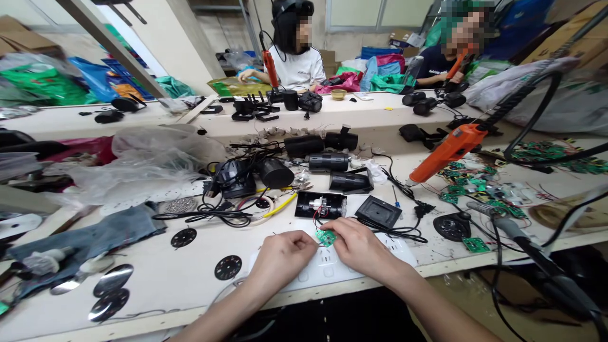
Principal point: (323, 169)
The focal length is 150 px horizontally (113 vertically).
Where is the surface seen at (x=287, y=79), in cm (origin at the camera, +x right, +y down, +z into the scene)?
(-28.0, -92.4, 116.6)

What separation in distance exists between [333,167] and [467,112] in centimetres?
93.4

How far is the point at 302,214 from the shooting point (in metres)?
0.330

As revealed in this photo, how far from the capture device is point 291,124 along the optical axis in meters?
0.681

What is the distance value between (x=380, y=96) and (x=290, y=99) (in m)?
0.608

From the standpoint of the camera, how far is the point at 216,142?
483 mm

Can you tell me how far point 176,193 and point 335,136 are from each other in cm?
48.9

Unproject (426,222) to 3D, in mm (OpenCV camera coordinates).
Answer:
(238, 162, 347)

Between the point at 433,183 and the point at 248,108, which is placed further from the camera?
the point at 248,108

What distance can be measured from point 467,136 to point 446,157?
4.8 cm

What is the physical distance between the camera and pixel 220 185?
32.6 centimetres

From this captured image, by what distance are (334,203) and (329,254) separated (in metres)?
0.140

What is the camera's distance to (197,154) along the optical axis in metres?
0.469

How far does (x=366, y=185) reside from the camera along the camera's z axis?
1.296ft

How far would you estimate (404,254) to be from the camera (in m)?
0.274

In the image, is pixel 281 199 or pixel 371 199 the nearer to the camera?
pixel 371 199

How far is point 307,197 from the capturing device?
0.334m

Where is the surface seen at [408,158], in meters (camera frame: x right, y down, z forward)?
(0.293, -0.052, 0.517)

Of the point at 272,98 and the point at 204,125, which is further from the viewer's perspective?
the point at 272,98

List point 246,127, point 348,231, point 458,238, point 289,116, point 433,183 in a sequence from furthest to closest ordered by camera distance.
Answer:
point 289,116
point 246,127
point 433,183
point 458,238
point 348,231

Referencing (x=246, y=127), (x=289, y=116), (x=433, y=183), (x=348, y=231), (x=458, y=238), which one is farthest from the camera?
(x=289, y=116)

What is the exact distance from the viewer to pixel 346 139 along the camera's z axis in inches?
18.65

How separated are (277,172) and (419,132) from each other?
0.586 m
